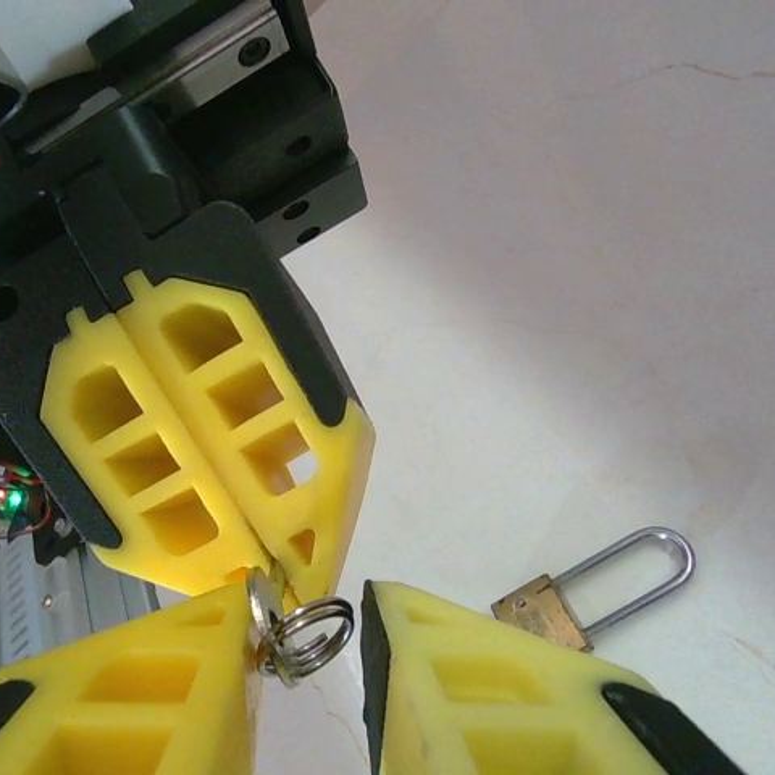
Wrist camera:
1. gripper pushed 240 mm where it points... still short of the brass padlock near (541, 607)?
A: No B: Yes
A: No
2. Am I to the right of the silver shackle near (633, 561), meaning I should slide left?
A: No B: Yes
A: No
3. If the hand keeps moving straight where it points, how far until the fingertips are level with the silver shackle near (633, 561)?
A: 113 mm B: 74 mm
A: 113 mm
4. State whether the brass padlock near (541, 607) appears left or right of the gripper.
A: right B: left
A: right
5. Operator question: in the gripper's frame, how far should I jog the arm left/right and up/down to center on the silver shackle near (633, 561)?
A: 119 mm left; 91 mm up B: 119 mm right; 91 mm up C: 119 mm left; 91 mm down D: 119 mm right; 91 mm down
D: 119 mm right; 91 mm down
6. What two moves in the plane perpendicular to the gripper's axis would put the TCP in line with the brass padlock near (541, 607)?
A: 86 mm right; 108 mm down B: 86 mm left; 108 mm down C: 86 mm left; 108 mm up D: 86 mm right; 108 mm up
A: 86 mm right; 108 mm down
